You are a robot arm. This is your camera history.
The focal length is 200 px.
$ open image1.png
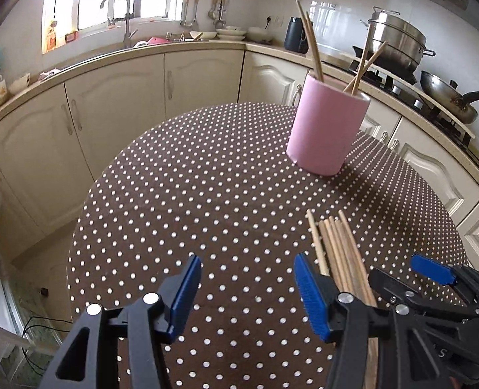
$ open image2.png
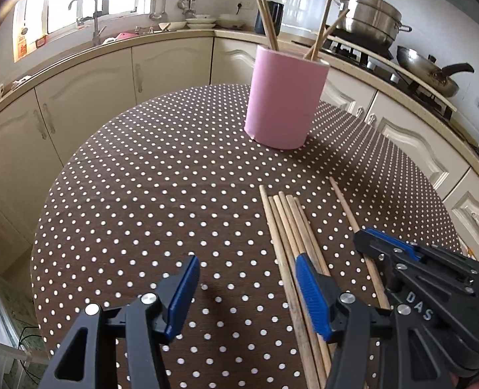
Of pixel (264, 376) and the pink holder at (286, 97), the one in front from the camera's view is pixel (264, 376).
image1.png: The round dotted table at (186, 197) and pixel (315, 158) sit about 15.7 cm from each other.
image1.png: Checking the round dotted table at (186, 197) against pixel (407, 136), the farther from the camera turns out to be pixel (407, 136).
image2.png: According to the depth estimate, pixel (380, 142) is 31.1 cm from the camera.
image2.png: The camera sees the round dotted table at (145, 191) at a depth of 17.2 cm.
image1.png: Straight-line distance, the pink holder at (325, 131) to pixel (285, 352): 21.6 cm.
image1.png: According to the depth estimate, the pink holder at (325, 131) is 20.8 cm from the camera.
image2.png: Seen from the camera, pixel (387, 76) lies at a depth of 51.1 cm.
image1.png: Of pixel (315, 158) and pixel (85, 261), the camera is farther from pixel (315, 158).
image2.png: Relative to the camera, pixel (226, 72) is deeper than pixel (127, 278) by 80.2 cm.
